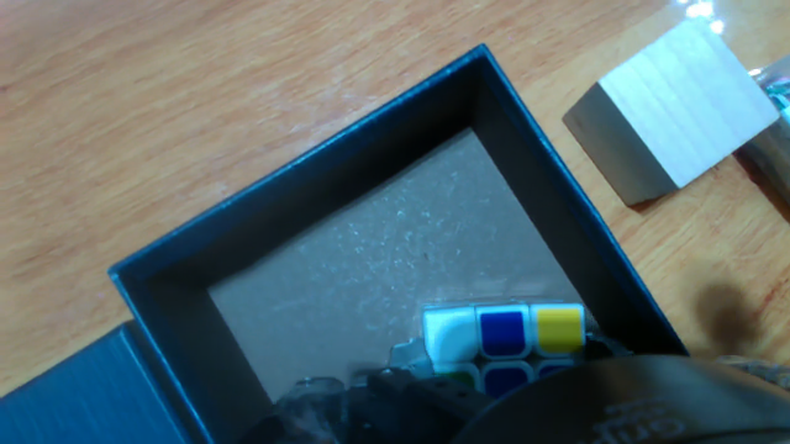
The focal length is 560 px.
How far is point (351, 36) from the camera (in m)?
0.262
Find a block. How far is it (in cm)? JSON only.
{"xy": [679, 106], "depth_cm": 20.7}
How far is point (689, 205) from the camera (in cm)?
25.4
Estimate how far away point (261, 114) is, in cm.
26.0
